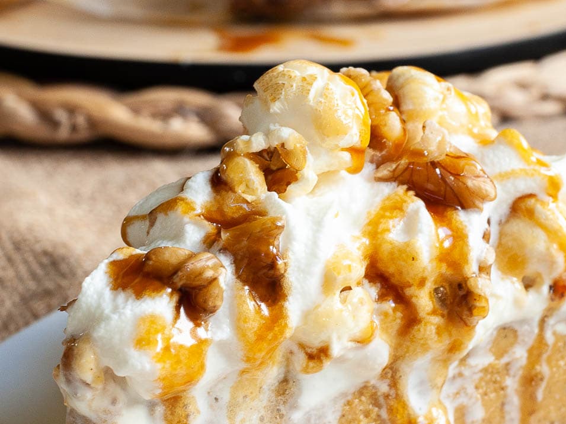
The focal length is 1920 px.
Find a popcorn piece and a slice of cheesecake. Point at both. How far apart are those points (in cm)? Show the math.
Popcorn piece: pixel (313, 113), depth: about 34.1 cm
Slice of cheesecake: pixel (350, 322), depth: about 33.7 cm
Gap in the image plane: about 3.7 cm
Depth gap = 34.1 - 33.7 = 0.4 cm
Straight-line distance = sqrt(gap in the image plane^2 + depth gap^2) = sqrt(3.7^2 + 0.4^2) = 3.7 cm
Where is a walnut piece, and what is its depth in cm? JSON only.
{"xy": [440, 172], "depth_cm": 35.1}
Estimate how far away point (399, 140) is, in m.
0.354
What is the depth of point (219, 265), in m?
0.329
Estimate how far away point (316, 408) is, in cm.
35.0
